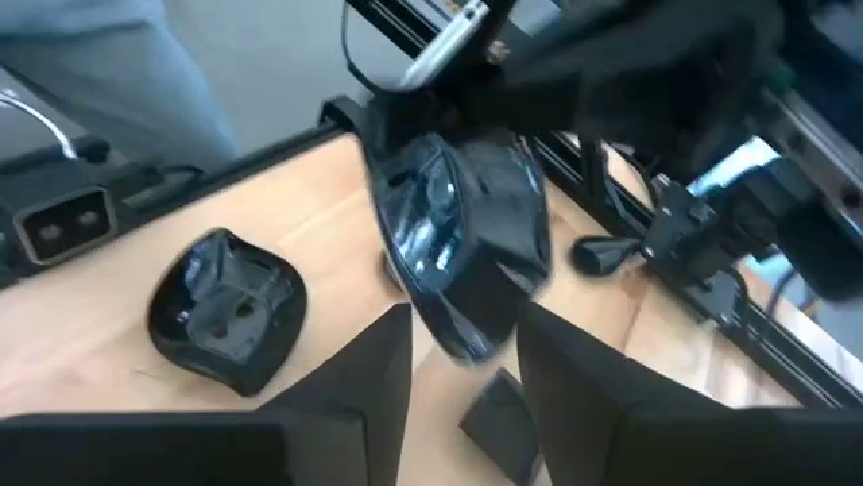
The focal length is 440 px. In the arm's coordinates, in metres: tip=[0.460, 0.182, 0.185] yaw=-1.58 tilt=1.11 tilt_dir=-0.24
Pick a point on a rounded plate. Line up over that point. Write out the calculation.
Rounded plate: pixel (465, 243)
Where the gripper would land: (303, 480)
Error right in the picture ≈ 0.000 m
Error up in the picture ≈ 0.025 m
Picture right, in the arm's axes = (cos(yaw), sin(yaw)) = (cos(-1.58), sin(-1.58)) = (-0.009, -1.000)
Picture up, in the arm's axes = (-sin(yaw), cos(yaw)) = (1.000, -0.009)
Move = error right · picture right + error up · picture up = 0.000 · (-0.009, -1.000) + 0.025 · (1.000, -0.009) = (0.025, 0.000) m
New position = tip + move = (0.460, 0.182) + (0.025, 0.000) = (0.485, 0.182) m
Length of the move = √(0.025² + 0.000²) = 0.025 m
Lined up already (within 0.02 m)? 0.025 ≥ 0.02, so no
